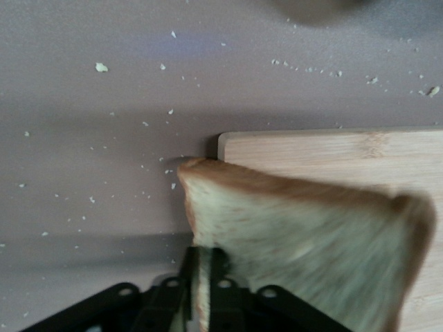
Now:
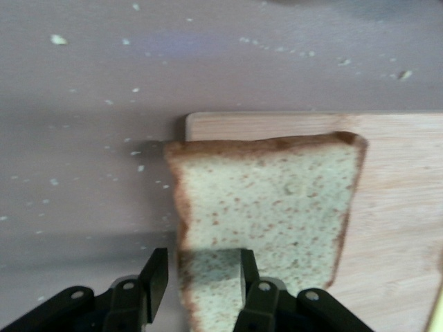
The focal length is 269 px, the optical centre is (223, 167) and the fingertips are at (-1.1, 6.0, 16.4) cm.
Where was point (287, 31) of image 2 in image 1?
[317, 52]
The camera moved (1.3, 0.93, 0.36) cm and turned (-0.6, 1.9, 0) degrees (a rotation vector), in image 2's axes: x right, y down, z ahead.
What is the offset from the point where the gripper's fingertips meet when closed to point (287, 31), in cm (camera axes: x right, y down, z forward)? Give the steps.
Same point in image 1: (317, 52)
Lens distortion: small
With the camera's turn undone = (317, 52) rotated by (0.6, -1.9, 0) degrees = (308, 50)
Shift in x = 308 - 287 = 21 px
Pixels from centre = 308 - 223 = 85 px
Depth = (focal length * move right - pixels from centre * move ahead) / shift = (269 * 1.3 - 85 * 0.36) / 21 = (349.7 - 30.6) / 21 = 319.1 / 21 = 15.2 cm
Right of the camera = (x - centre x) * depth / focal length = (287 - 223) * 15.2 / 269 = 3.6 cm
Down from the camera = (y - centre y) * depth / focal length = (31 - 167) * 15.2 / 269 = -7.7 cm
Offset = (right, down, depth) - fingertips = (3.6, -7.7, 15.2) - (-1.1, 6.0, 16.4) = (4.7, -13.7, -1.2) cm
Between the fingers? no
